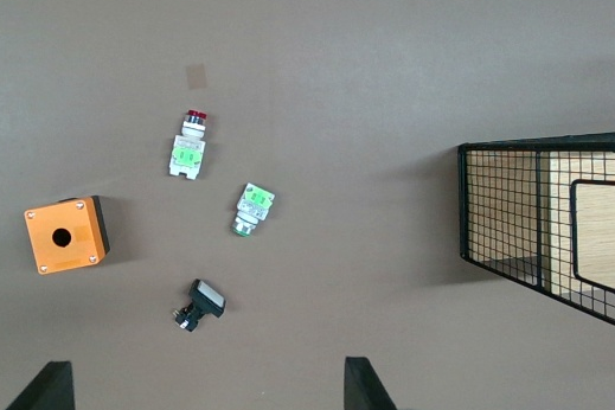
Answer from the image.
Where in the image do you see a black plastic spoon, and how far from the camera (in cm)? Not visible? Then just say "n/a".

n/a

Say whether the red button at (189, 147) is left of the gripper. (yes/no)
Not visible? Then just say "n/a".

yes

